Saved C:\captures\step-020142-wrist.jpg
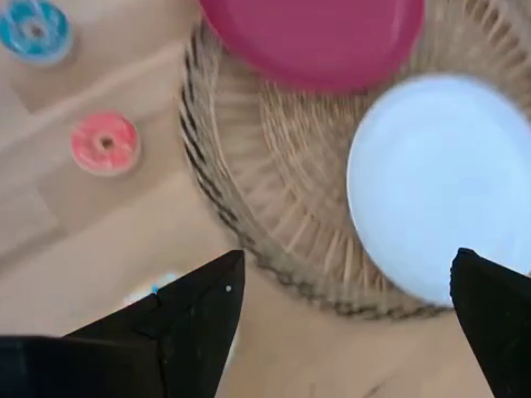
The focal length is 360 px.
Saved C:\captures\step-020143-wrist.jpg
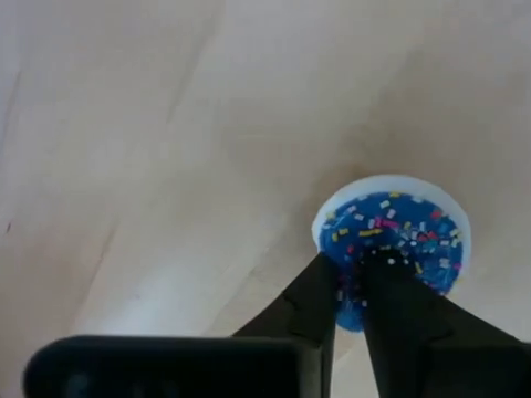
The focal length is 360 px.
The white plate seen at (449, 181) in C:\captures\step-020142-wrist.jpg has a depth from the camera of 31.2 centimeters.
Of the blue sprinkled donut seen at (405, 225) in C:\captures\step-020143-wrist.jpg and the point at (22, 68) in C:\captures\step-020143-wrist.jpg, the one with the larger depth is the point at (22, 68) in C:\captures\step-020143-wrist.jpg.
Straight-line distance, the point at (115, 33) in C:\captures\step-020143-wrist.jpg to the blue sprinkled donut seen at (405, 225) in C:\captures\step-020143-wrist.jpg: 9.6 centimeters.
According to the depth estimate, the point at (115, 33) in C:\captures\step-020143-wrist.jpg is 10.4 centimeters from the camera.
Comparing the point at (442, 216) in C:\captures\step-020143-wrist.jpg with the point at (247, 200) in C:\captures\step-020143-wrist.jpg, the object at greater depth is the point at (247, 200) in C:\captures\step-020143-wrist.jpg.
